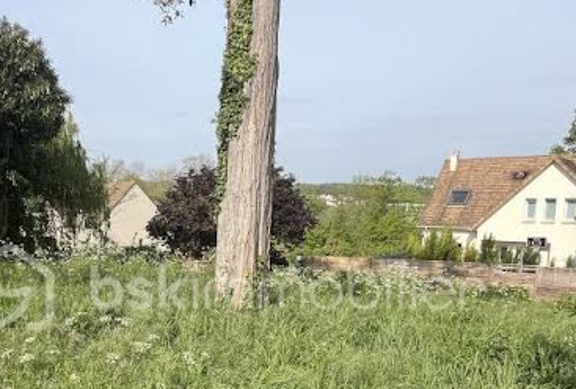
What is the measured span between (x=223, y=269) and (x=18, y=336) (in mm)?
2547

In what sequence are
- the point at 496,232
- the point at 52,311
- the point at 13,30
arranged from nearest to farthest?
the point at 52,311 < the point at 13,30 < the point at 496,232

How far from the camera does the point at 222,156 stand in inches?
256

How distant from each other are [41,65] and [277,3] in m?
8.09

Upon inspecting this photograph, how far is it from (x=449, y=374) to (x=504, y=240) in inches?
1174

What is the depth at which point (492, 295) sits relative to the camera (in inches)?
388

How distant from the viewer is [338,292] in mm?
7468

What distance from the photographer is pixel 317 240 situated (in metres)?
22.9

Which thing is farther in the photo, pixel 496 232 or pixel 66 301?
pixel 496 232

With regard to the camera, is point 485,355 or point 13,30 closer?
point 485,355

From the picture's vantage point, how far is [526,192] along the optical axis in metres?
31.8

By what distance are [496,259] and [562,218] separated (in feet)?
21.1

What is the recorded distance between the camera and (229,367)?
3.83 meters

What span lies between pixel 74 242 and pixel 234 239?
409 inches

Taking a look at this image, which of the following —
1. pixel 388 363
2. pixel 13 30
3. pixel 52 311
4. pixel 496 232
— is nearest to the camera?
pixel 388 363

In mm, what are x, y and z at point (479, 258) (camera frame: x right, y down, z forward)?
(8783, 3196, 26219)

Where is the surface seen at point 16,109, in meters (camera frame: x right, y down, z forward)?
(-5.94, -1.81, 11.58)

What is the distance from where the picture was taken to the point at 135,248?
12.7 metres

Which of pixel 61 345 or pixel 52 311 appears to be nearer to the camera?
pixel 61 345

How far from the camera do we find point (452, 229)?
3323cm

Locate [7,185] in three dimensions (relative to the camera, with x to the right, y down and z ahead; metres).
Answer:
(-6.60, -0.18, 12.14)

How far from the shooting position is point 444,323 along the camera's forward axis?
573 cm

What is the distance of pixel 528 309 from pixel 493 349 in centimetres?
342
